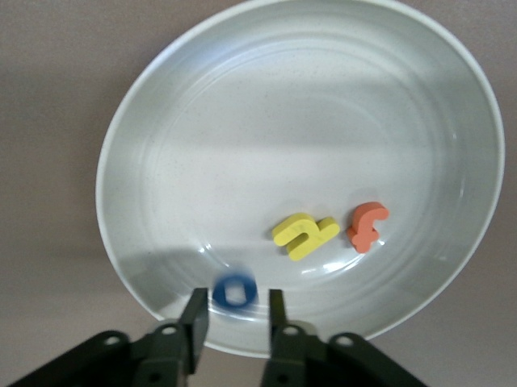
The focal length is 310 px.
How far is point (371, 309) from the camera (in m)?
0.200
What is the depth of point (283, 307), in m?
0.138
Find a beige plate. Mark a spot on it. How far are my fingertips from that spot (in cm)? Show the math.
Where the fingertips would meet: at (239, 308), depth: about 16.4 cm
Beige plate: at (243, 121), depth: about 15.2 cm
Ahead = object depth - fingertip depth = 15.2 - 16.4 = -1.2 cm
Right of the fingertips: about 0.3 cm
Down from the fingertips: about -9.6 cm
Straight-line distance = sqrt(ahead^2 + right^2 + down^2) = sqrt((-1.2)^2 + 0.3^2 + (-9.6)^2) = 9.7 cm
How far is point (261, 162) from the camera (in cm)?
16.3
